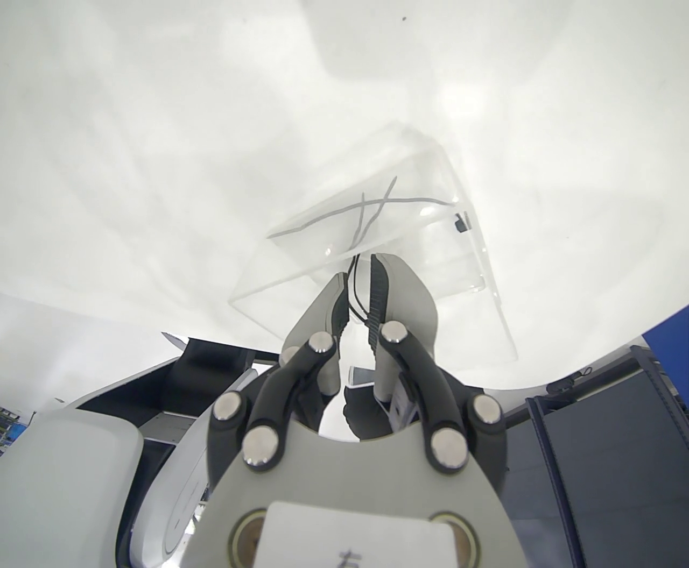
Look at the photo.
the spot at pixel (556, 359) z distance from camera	0.198 m
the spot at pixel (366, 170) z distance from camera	0.098 m
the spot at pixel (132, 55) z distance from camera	0.073 m
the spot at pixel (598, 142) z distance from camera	0.086 m
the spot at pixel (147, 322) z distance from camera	0.192 m
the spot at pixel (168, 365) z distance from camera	0.601 m
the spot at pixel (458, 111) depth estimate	0.083 m
